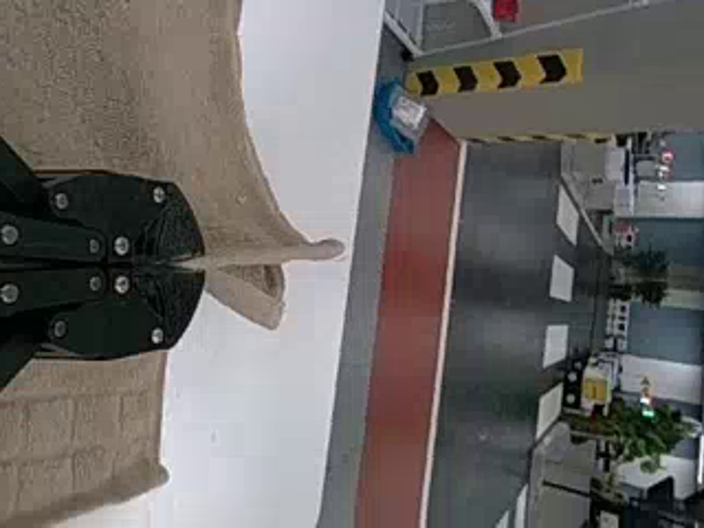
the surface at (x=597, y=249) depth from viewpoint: 1042 centimeters
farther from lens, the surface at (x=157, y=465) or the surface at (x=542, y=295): the surface at (x=542, y=295)
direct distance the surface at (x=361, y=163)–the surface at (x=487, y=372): 381 centimeters
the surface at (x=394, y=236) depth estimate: 248 centimeters
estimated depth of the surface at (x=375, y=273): 232 centimeters
